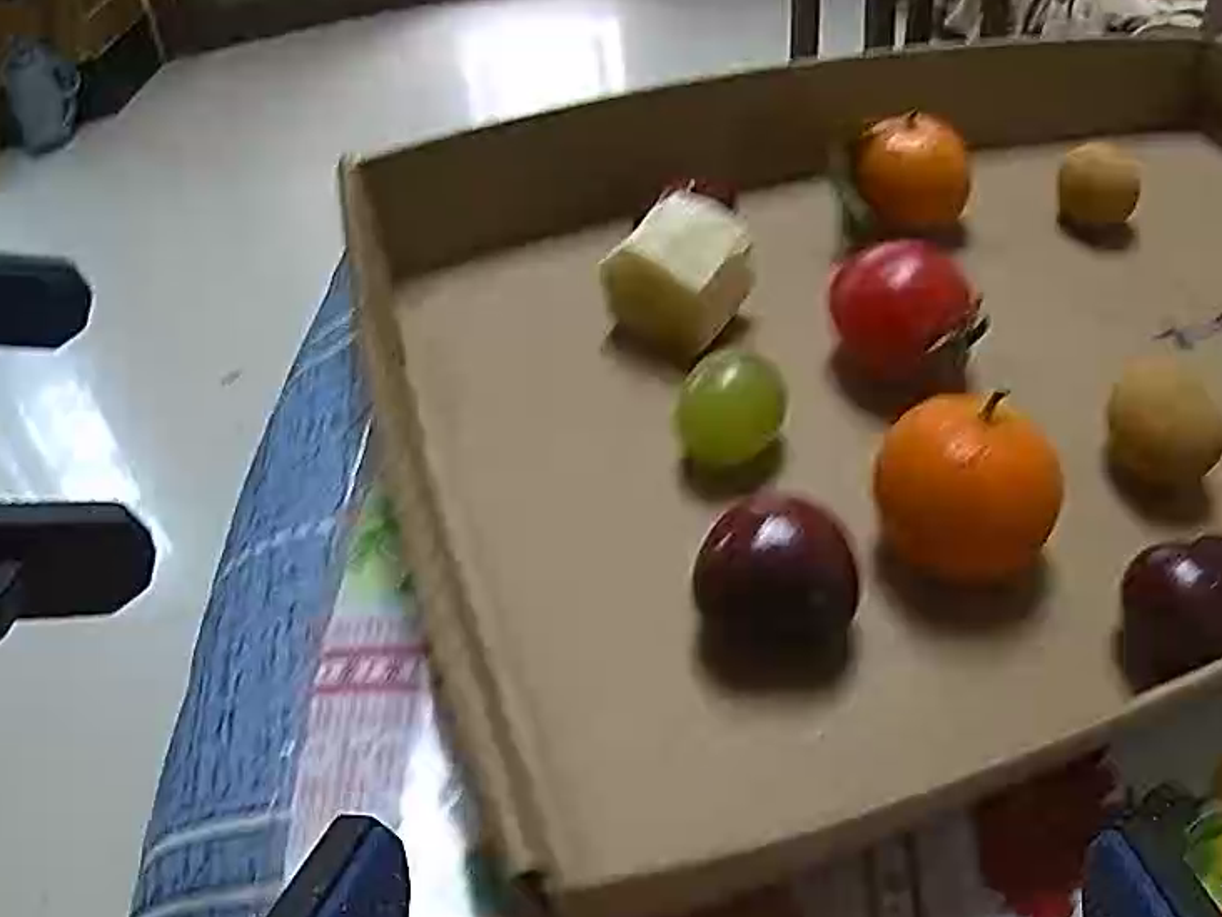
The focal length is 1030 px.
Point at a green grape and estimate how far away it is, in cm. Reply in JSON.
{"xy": [735, 395], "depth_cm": 20.9}
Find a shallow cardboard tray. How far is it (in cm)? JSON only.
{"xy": [651, 787], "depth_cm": 17.4}
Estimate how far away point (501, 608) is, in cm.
19.8
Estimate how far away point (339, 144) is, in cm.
209.8
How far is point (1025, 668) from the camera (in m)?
0.19
